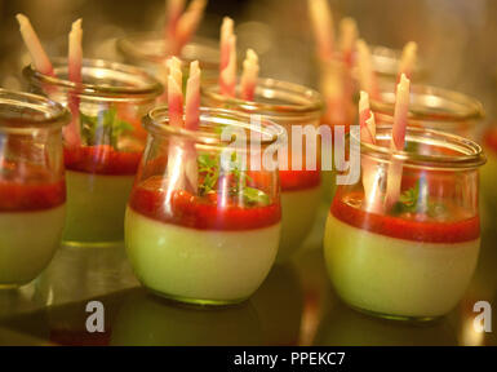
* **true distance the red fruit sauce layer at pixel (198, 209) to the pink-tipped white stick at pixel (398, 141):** 0.096 meters.
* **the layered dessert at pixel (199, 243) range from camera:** 0.624 meters.
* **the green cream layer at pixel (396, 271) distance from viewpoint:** 0.643 meters.
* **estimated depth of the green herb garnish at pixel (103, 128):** 0.678 meters.
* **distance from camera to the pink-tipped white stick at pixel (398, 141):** 0.642 meters.
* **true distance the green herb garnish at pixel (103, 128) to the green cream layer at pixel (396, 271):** 0.155 meters.
